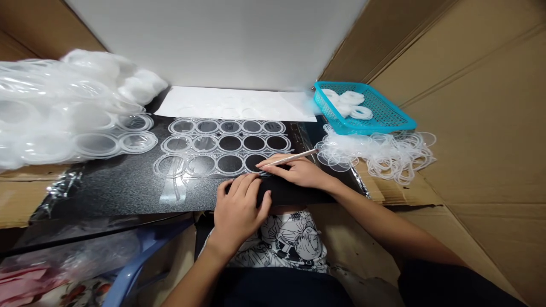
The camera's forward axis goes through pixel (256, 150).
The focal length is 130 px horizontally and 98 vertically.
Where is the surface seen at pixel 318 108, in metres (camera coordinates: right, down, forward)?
(0.215, -0.193, 0.460)

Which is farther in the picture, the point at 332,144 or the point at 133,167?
the point at 332,144

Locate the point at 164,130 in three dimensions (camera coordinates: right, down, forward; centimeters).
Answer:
(-24.1, -7.0, 34.7)

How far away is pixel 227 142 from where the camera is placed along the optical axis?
0.343 metres

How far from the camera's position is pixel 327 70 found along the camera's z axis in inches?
16.86

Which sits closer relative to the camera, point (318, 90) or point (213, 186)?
point (213, 186)

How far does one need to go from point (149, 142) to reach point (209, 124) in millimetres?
155

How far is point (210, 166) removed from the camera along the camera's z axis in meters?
0.303

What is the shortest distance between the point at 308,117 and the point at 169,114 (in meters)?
0.417

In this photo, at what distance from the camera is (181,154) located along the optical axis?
0.311 metres

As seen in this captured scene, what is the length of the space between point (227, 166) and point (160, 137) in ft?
0.657

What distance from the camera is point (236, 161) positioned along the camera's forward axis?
315 millimetres

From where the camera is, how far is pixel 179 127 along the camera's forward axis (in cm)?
35.8

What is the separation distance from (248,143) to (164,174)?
8.13 inches

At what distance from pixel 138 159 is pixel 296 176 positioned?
344mm

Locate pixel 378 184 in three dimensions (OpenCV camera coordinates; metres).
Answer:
(0.288, 0.105, 0.315)

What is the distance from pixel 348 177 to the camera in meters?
0.327

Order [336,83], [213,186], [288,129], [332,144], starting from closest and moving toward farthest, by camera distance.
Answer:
[213,186], [332,144], [288,129], [336,83]

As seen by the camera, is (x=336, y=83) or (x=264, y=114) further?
(x=336, y=83)

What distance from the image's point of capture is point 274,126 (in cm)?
39.3

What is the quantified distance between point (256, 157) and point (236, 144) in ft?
0.231

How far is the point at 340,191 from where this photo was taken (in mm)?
243

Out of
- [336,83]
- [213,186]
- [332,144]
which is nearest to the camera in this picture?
[213,186]
